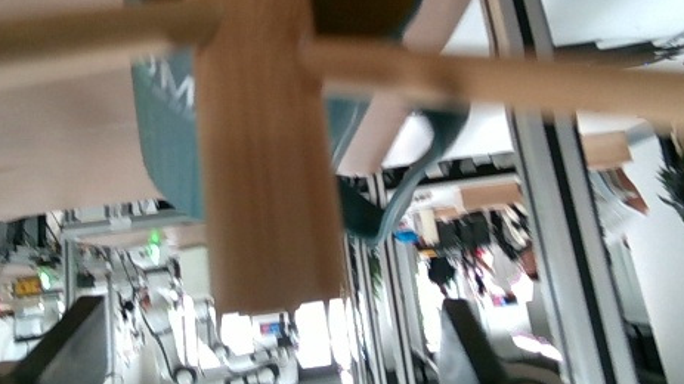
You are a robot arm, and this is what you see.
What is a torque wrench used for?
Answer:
A torque wrench is used to tighten bolts or nuts to a specific torque.
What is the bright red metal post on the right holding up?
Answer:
The post is silver and black, not red.
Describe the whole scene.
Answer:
A blurry light-brown wooden object with a wide flat piece and thin rods fills the upper middle of the view, in front of a teal item with pale lettering. Behind it is a bright, cluttered indoor workspace with metal framing, equipment and glowing green lights. Two dark gripper tips show along the bottom edge.
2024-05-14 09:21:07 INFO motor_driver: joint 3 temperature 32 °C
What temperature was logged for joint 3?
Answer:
The logged temperature for joint 3 was 32 °C.
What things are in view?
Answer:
Wooden object, teal item, metal frames, equipment, green lights, plant leaves, gripper tips
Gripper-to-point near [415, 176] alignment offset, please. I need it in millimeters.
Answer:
45 right, 40 up
